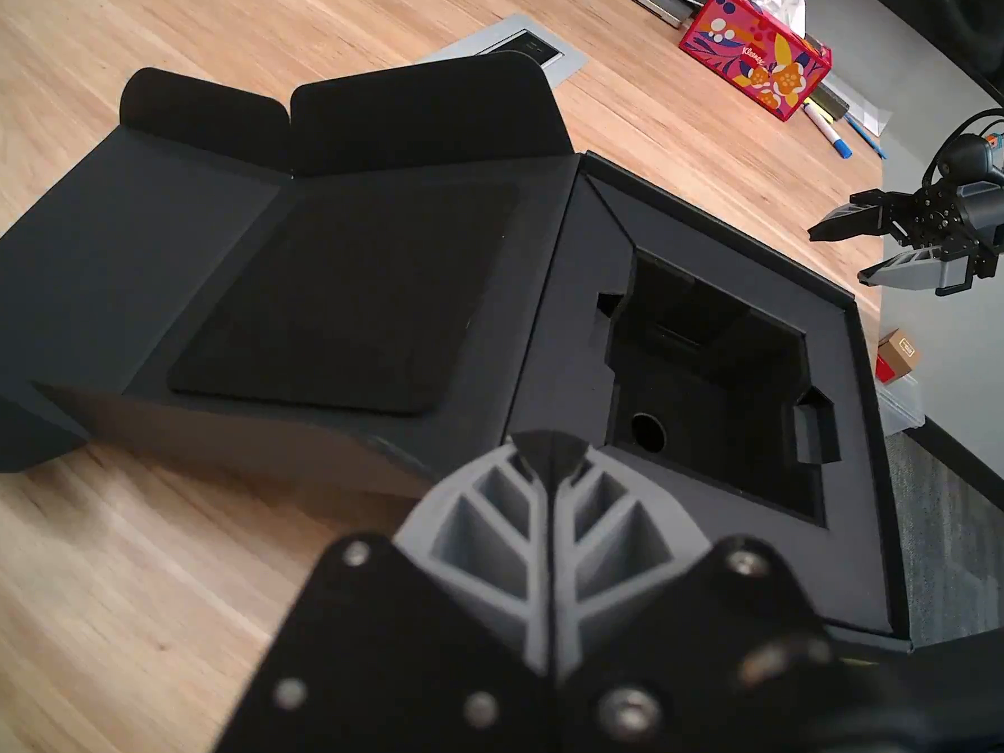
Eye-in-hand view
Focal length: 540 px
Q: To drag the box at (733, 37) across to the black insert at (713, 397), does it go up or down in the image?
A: Down.
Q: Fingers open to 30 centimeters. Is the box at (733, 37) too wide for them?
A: No.
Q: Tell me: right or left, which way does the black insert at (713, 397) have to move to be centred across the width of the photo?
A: Left.
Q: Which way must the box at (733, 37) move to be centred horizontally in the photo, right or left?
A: Left.
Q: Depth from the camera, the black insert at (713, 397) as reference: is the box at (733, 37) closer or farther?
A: Farther.
